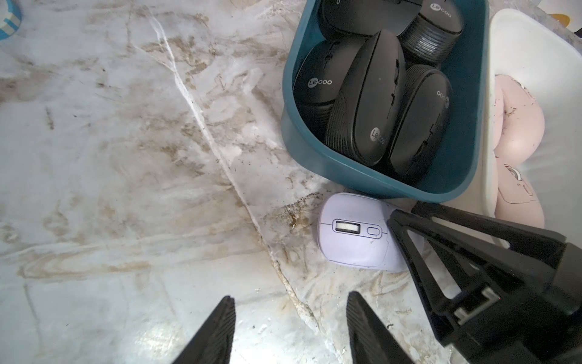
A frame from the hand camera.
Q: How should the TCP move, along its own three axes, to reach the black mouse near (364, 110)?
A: right: 5.2 cm, up: 7.0 cm and forward: 8.2 cm
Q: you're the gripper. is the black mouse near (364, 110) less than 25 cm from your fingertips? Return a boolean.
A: true
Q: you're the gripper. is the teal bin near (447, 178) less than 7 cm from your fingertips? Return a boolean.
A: false
